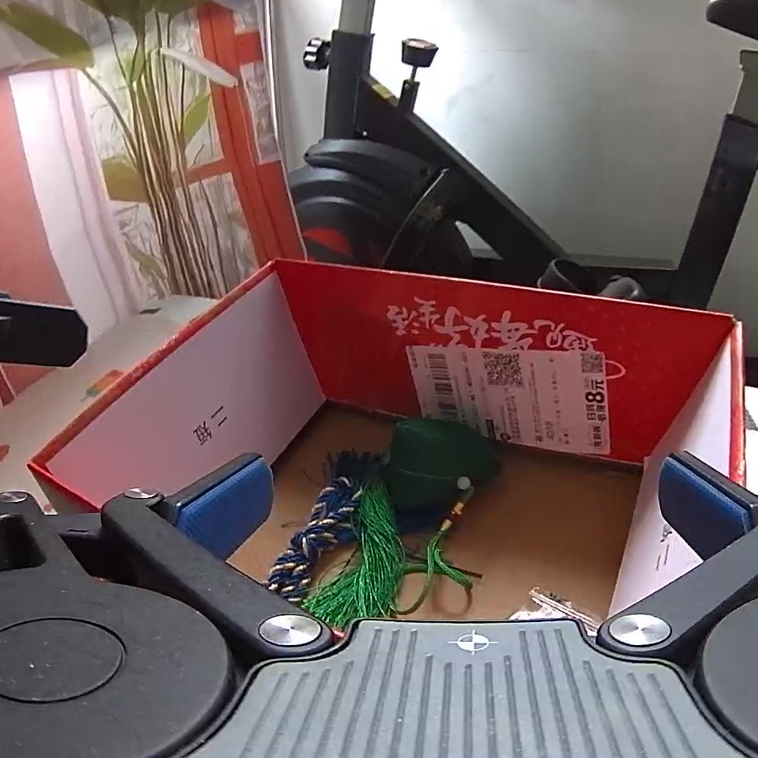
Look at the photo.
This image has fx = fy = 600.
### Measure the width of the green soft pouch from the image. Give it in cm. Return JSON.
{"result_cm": 6.9}

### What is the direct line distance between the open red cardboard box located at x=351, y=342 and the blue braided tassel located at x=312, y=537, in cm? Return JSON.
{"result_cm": 13.4}

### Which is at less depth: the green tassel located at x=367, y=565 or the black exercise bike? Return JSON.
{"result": "green tassel"}

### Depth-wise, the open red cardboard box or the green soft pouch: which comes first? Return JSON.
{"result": "green soft pouch"}

